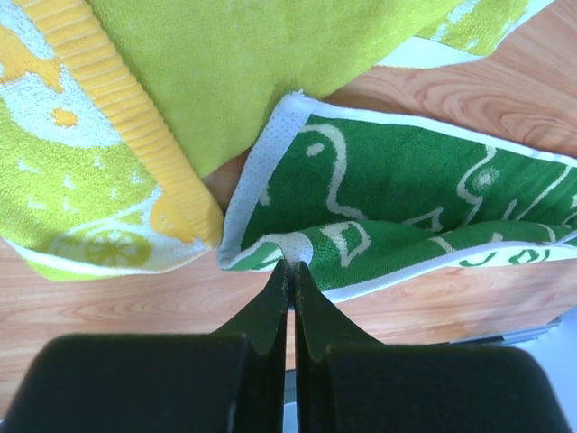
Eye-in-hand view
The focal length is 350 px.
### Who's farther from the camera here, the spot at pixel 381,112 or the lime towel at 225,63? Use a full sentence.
Between the spot at pixel 381,112 and the lime towel at 225,63, the one lying at greater depth is the spot at pixel 381,112.

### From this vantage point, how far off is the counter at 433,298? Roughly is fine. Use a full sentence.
The depth of the counter at 433,298 is 43 centimeters.

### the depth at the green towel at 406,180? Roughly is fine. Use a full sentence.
The green towel at 406,180 is at a depth of 24 centimeters.

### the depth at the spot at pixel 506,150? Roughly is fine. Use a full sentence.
The estimated depth of the spot at pixel 506,150 from the camera is 25 centimeters.

